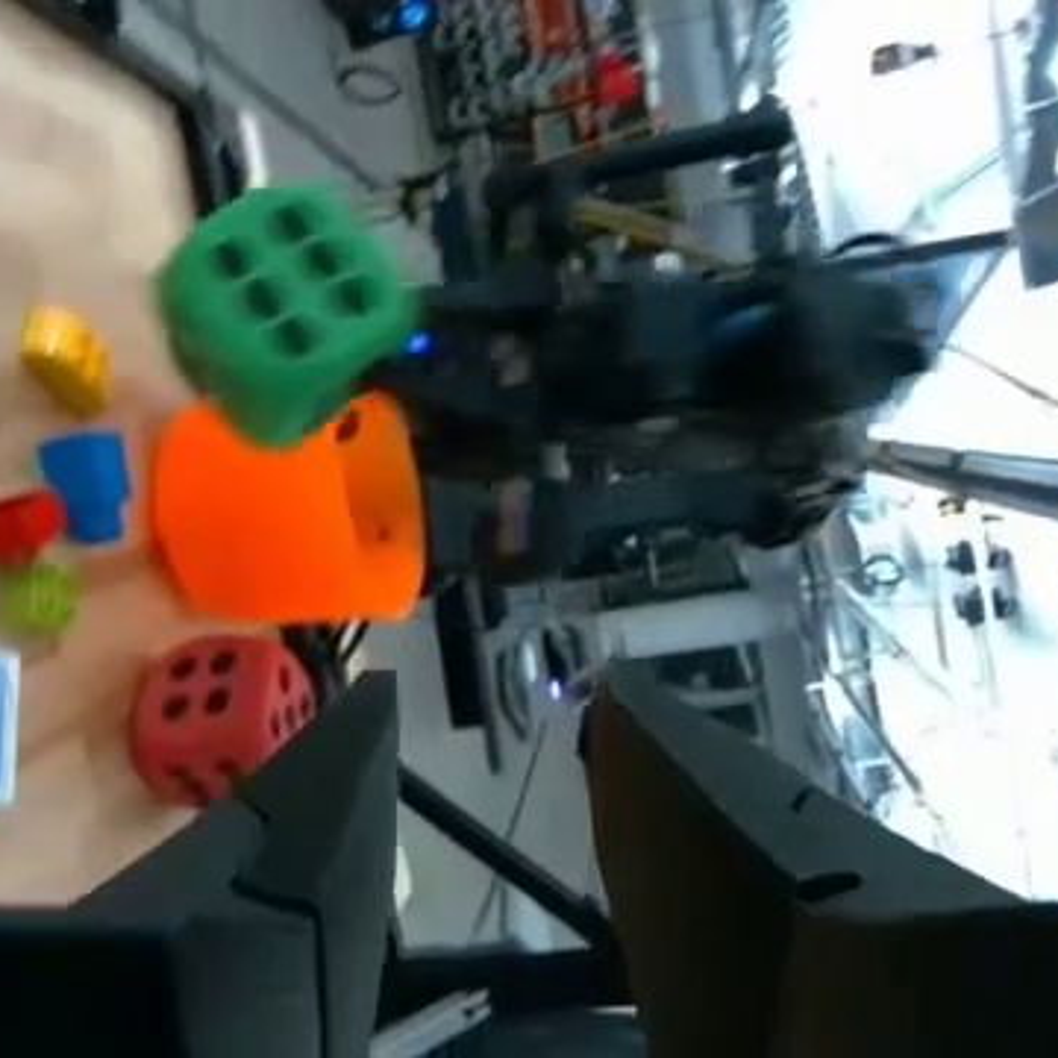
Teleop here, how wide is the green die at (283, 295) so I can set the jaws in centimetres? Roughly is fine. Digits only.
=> 9
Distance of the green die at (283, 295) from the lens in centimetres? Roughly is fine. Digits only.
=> 36
